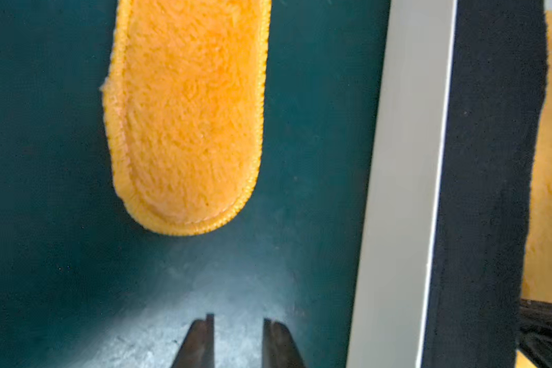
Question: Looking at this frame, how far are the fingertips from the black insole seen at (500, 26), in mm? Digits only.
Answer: 172

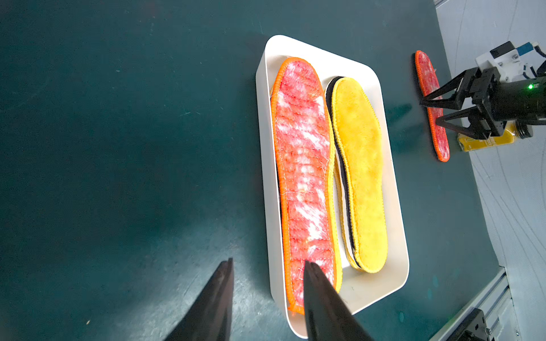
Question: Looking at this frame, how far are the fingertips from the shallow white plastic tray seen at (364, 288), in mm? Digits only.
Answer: 186

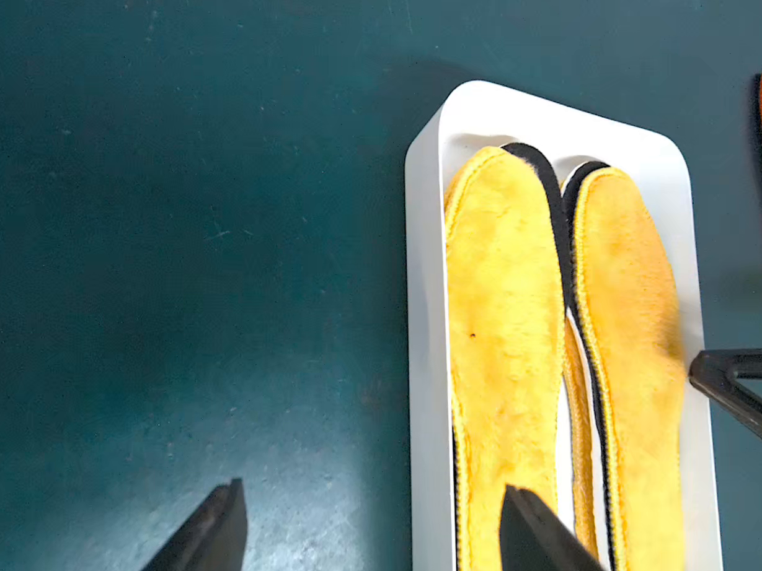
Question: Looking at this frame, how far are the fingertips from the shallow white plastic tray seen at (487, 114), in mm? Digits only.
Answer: 173

